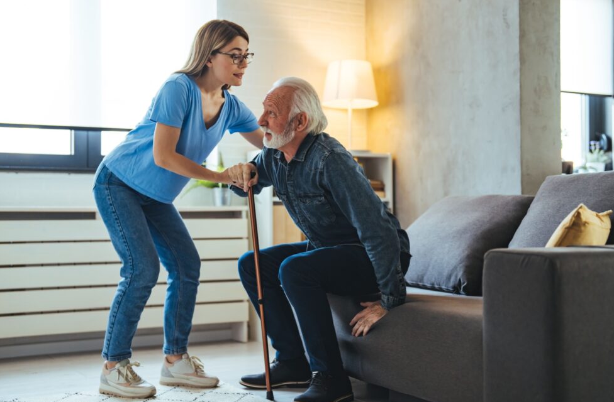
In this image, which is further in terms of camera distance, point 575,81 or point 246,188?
point 575,81

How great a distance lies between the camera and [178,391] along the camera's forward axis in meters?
2.49

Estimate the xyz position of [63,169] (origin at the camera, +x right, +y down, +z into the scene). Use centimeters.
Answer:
(-129, -17, 364)

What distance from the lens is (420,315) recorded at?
2065mm

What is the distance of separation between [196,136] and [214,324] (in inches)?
64.1

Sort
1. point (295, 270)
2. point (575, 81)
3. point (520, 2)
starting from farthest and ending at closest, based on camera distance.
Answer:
1. point (575, 81)
2. point (520, 2)
3. point (295, 270)

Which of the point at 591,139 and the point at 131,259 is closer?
the point at 131,259

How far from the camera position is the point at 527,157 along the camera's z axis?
10.4 feet

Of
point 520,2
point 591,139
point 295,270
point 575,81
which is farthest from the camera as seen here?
point 591,139

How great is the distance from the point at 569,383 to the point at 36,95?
3028 mm

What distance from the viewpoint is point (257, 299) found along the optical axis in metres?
2.56

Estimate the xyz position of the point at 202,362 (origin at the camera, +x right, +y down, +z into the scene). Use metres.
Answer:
(-0.48, 0.75, 3.16)

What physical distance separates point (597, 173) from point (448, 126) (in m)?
1.29

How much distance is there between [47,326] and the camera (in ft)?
10.7

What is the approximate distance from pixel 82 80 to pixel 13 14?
1.55 feet

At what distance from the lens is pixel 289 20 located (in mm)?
4222

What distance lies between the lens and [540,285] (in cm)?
158

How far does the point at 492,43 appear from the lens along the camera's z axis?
10.9ft

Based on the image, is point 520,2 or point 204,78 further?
point 520,2

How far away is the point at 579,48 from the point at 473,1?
0.90 metres

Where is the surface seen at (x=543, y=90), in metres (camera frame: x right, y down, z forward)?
(1.11, -0.52, 3.19)

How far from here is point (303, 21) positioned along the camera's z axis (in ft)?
14.0

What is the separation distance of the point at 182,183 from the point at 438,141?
1.71m
